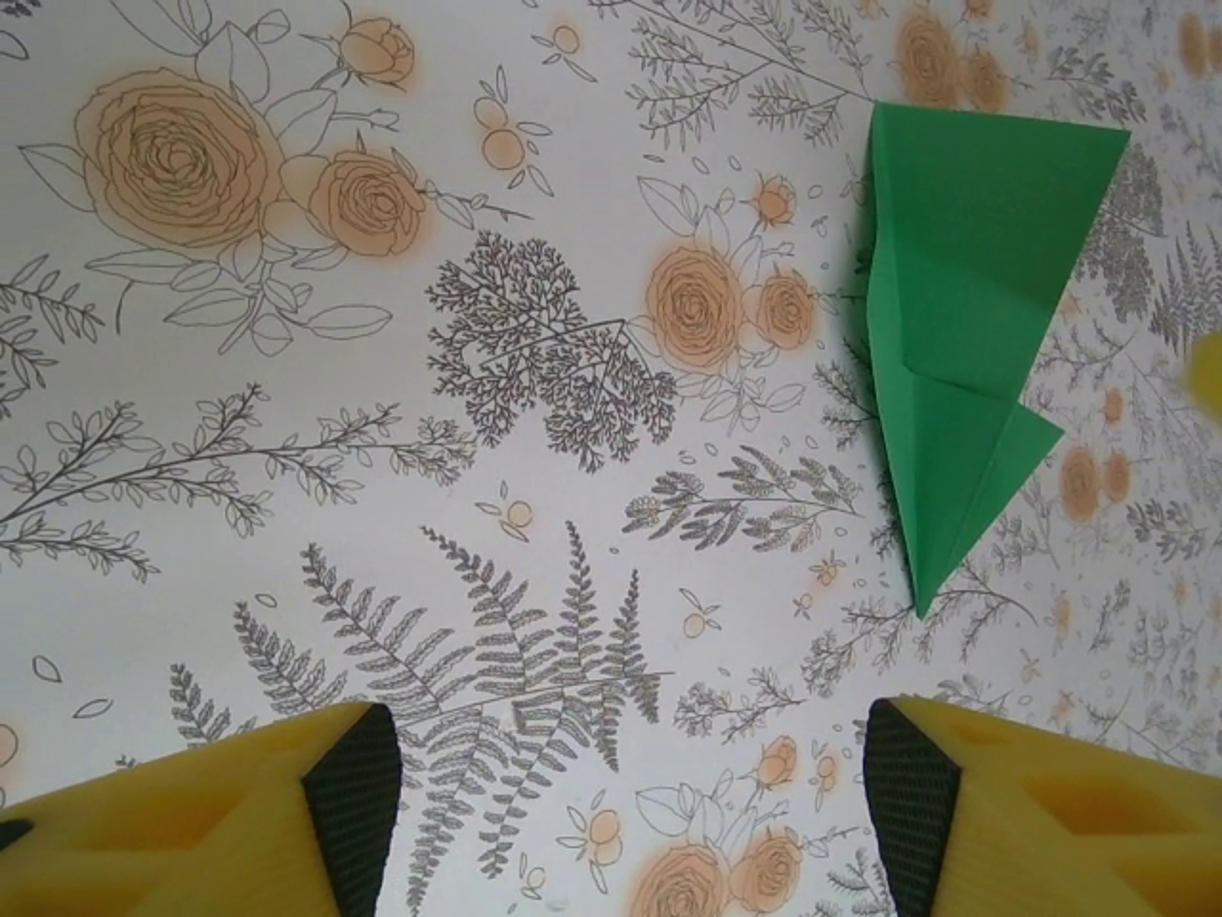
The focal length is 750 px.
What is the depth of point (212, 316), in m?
0.169
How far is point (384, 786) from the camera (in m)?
0.090
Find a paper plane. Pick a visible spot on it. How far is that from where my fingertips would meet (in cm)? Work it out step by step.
Where the fingertips would meet: at (631, 732), depth: about 9.4 cm
Paper plane: at (965, 268), depth: about 28.4 cm
Ahead = object depth - fingertip depth = 28.4 - 9.4 = 19.0 cm
Right of the fingertips: about 13.2 cm
Down from the fingertips: about -10.8 cm
Total distance = sqrt(ahead^2 + right^2 + down^2) = sqrt(19.0^2 + 13.2^2 + (-10.8)^2) = 25.5 cm
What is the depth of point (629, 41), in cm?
23.1
